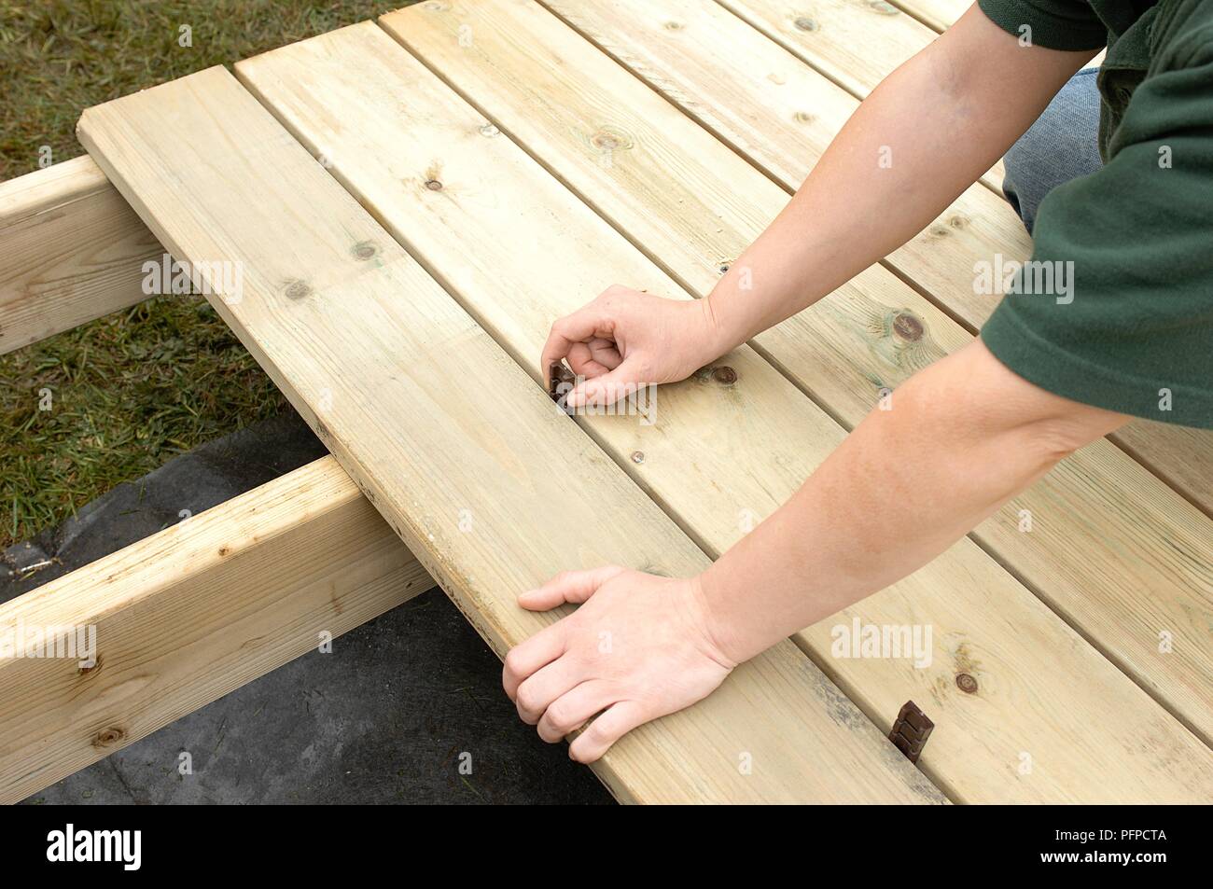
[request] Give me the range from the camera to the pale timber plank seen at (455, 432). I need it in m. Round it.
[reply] 1.3 m
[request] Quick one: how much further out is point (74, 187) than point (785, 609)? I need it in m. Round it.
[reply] 0.4 m
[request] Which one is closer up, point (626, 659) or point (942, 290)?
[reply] Point (626, 659)
